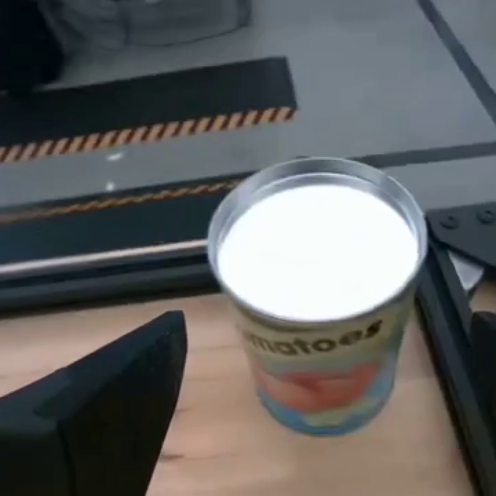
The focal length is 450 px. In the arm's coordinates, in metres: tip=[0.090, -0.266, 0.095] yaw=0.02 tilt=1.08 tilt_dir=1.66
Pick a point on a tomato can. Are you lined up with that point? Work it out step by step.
Tomato can: at (318, 310)
Spot straight below the gripper: (352, 458)
Error right in the image ≈ -0.005 m
Error up in the image ≈ 0.011 m
Image right, in the arm's axes = (cos(yaw), sin(yaw)) = (cos(0.02), sin(0.02)) = (1.000, 0.020)
Image up, in the arm's axes = (-sin(yaw), cos(yaw)) = (-0.020, 1.000)
Move = error right × image right + error up × image up = -0.005 × (1.000, 0.020) + 0.011 × (-0.020, 1.000) = (-0.005, 0.011) m
Target = tip + move = (0.090, -0.266) + (-0.005, 0.011) = (0.085, -0.255) m
Length of the move = √((-0.005)² + 0.011²) = 0.012 m
Lined up (within 0.02 m)? 0.012 < 0.02, so yes
